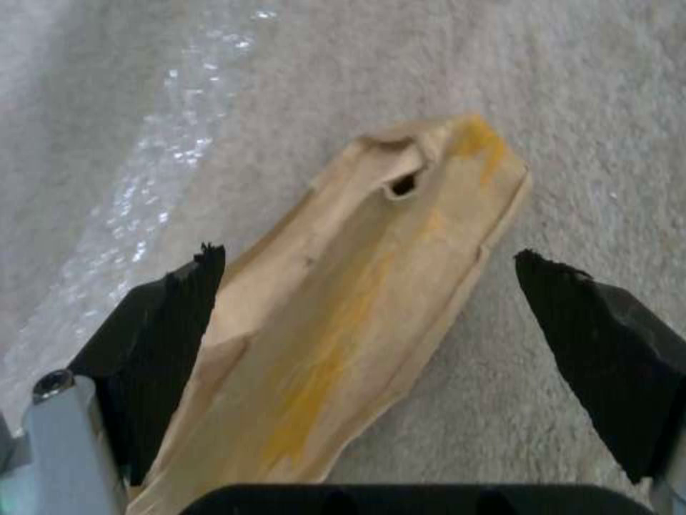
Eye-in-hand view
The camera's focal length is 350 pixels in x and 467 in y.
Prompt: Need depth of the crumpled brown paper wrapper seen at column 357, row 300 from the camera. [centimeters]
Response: 14.9 cm

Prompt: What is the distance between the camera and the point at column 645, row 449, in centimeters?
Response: 7.4 cm

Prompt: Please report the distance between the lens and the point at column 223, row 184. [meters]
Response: 0.203 m

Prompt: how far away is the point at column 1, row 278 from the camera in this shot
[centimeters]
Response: 21.5 cm

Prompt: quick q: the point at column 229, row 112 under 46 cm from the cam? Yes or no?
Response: yes

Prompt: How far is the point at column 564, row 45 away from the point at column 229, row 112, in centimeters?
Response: 19.0 cm

